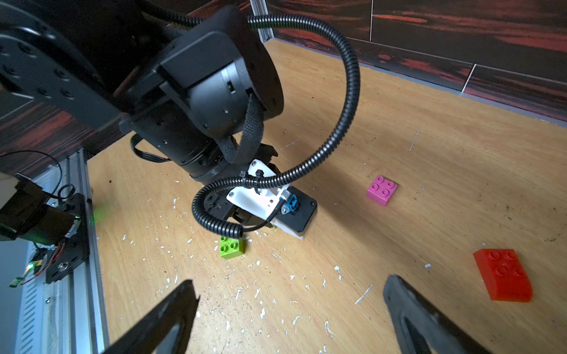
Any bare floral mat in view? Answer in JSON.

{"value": false}

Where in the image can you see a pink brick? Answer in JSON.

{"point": [381, 190]}

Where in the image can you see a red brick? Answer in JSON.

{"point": [503, 274]}

